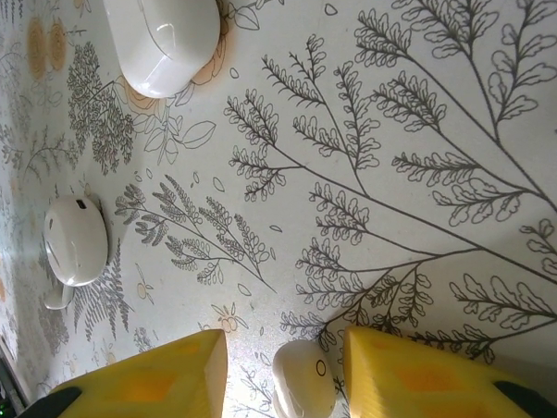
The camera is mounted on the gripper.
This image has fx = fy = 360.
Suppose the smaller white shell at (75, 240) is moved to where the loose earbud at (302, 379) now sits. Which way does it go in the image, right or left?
Right
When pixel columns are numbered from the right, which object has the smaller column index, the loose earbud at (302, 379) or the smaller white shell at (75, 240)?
The loose earbud
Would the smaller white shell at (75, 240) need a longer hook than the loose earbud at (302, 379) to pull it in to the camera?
Yes
